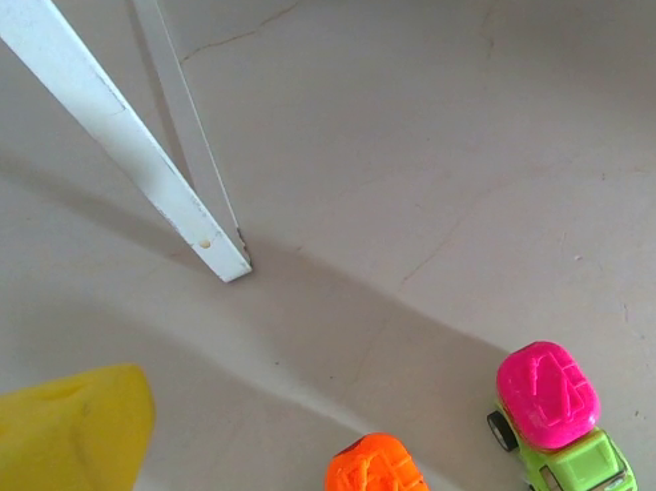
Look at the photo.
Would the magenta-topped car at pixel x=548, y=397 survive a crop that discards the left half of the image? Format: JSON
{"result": "yes"}
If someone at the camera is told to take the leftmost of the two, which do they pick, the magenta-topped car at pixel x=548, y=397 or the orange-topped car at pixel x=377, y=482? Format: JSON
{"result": "the orange-topped car"}
